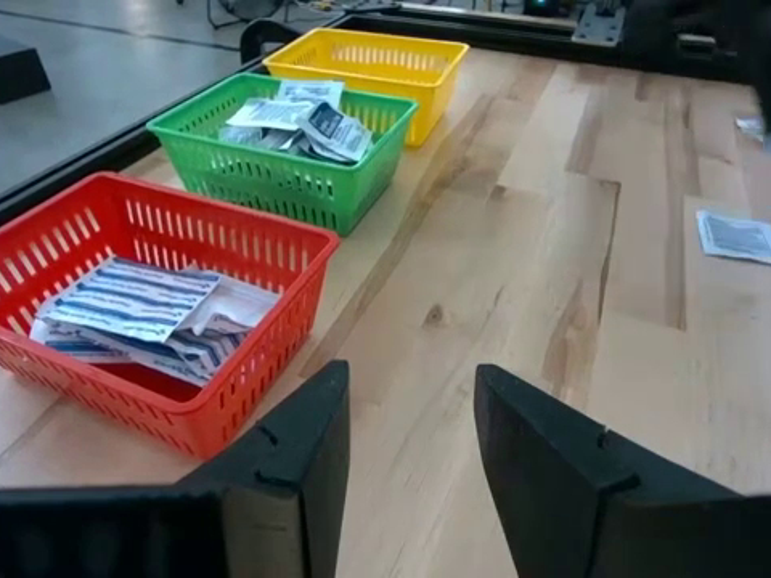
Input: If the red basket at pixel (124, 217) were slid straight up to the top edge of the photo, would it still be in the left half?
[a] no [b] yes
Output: b
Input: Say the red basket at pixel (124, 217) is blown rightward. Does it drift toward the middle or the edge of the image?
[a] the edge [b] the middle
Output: b
